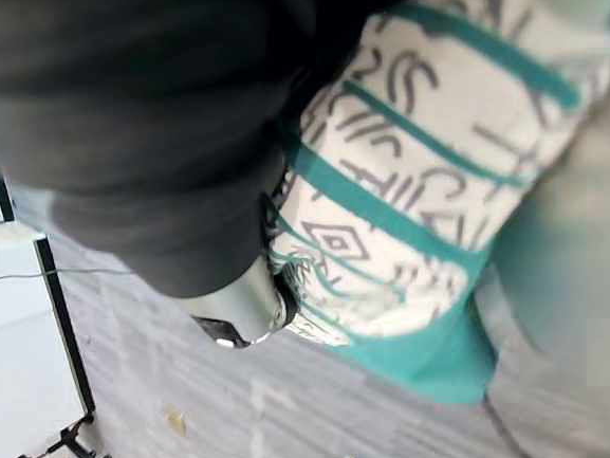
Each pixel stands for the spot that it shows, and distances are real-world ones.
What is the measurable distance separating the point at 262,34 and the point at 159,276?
69 mm

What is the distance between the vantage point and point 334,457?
88.2 centimetres

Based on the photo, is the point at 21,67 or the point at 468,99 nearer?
the point at 21,67

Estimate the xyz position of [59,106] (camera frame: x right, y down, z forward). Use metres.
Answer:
(-0.046, -0.023, 0.062)

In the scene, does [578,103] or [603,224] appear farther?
[603,224]

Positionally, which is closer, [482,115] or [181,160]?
[181,160]

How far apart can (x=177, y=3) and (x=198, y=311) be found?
8.7 cm

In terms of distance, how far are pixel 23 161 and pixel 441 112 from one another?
111 millimetres

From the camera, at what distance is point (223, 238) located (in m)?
0.09

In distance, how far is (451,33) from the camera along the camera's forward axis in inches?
3.85

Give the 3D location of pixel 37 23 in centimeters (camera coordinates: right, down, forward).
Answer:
(-3.9, -3.0, 4.7)

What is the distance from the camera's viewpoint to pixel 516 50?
0.314ft

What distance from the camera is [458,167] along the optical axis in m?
0.11

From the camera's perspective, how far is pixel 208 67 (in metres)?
0.06

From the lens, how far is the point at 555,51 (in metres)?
0.09

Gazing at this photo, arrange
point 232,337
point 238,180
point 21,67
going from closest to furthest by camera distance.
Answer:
1. point 21,67
2. point 238,180
3. point 232,337

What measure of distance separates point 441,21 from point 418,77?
16mm

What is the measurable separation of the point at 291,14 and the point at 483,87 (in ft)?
0.22

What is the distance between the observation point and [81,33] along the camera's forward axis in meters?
0.05

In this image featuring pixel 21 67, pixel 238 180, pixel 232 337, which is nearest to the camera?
pixel 21 67

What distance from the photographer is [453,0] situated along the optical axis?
9.5 cm

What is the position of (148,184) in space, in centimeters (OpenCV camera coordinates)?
(-3.3, -0.9, 6.8)

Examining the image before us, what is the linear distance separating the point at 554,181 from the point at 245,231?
170 mm
